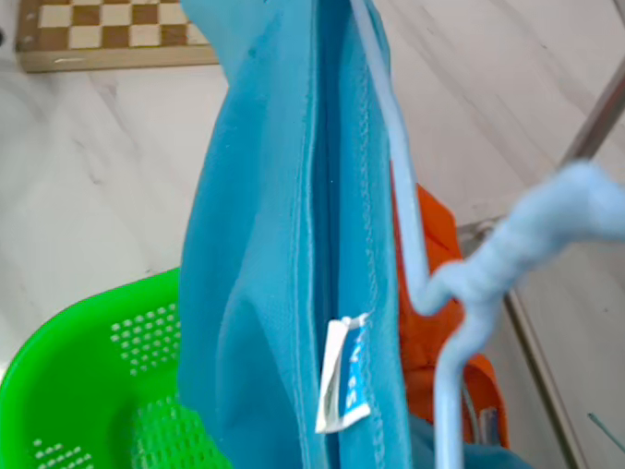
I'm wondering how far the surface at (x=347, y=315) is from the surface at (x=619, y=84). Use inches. Somewhere around 13.3 inches.
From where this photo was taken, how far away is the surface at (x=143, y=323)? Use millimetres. 468 millimetres.
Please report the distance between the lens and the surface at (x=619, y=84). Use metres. The surface at (x=619, y=84) sits about 0.405 metres away.
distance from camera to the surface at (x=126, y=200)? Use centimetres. About 59.0 centimetres.
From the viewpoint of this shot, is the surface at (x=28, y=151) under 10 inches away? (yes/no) No.
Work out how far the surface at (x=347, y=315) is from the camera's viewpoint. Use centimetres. The depth is 16.9 centimetres.
